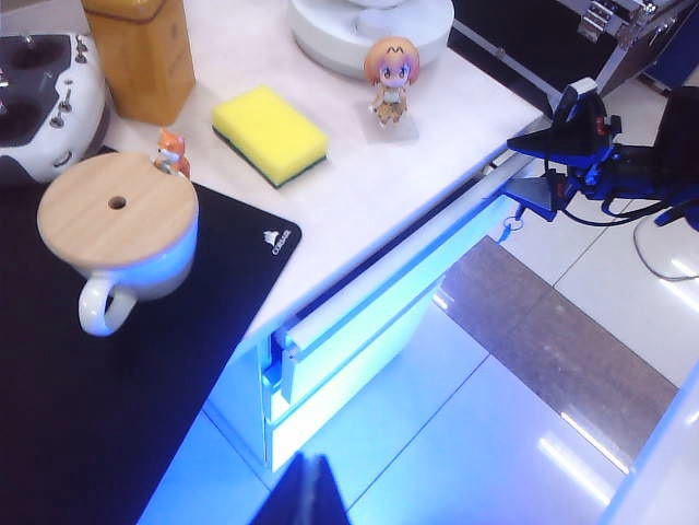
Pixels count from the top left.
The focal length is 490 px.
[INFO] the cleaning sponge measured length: 4in
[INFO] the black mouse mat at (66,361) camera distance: 14in
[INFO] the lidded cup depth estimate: 13in
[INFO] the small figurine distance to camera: 20in
